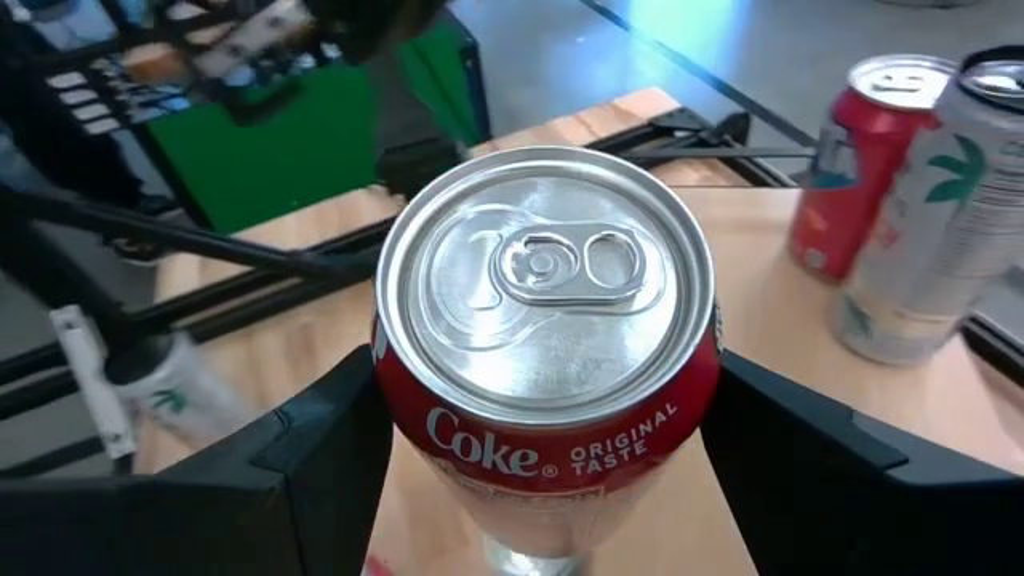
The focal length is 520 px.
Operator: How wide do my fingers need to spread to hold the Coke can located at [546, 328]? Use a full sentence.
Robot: The estimated width of the Coke can located at [546, 328] is 5.9 centimetres.
